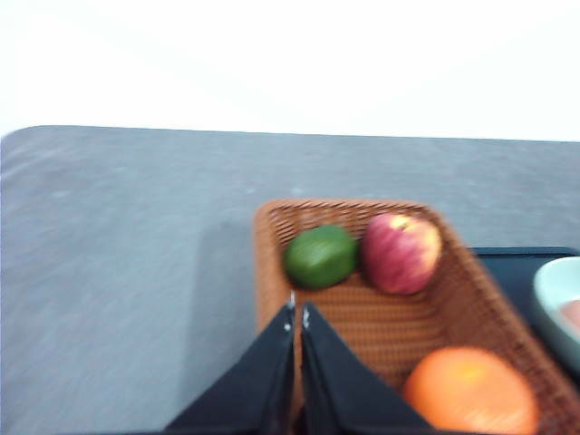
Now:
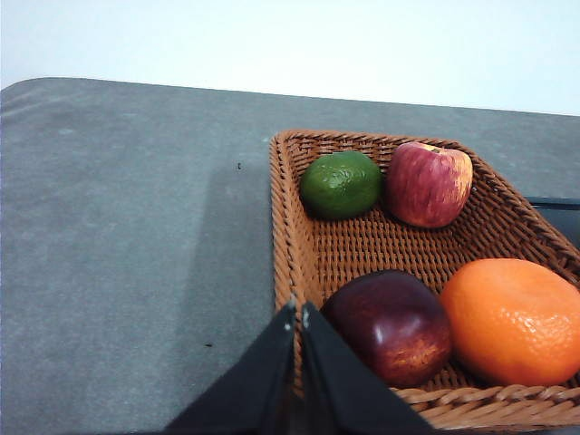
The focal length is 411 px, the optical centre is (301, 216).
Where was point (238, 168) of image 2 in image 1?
[226, 227]
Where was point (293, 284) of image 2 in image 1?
hidden
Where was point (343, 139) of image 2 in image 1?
[323, 206]
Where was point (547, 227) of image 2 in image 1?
[504, 307]
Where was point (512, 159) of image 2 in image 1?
[484, 200]
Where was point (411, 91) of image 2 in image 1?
[390, 125]
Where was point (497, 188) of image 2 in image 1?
[460, 261]
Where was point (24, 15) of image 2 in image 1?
[11, 69]
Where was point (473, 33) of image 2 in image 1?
[447, 71]
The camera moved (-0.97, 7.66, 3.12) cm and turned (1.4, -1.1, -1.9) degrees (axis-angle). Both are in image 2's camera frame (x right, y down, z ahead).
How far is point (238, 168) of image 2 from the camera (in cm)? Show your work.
Same point in image 1: (226, 227)
Lens distortion: small
Corrected for the turn = (226, 227) rotated by (-1.4, 1.1, 1.9) degrees = (234, 235)
Shift in y = 235 − 168 = 67 px
Pixels from centre = 235 − 216 = 19 px
Depth = (focal length × move down − pixels from centre × move ahead) / shift = (411 × 7.66 − 19 × 3.12) / 67 = (3148.26 − 59.28) / 67 = 3088.98 / 67 = 46.1 cm
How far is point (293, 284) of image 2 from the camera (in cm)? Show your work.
Same point in image 1: hidden, so can't triangulate
Depth by eye ≈ 21.9 cm
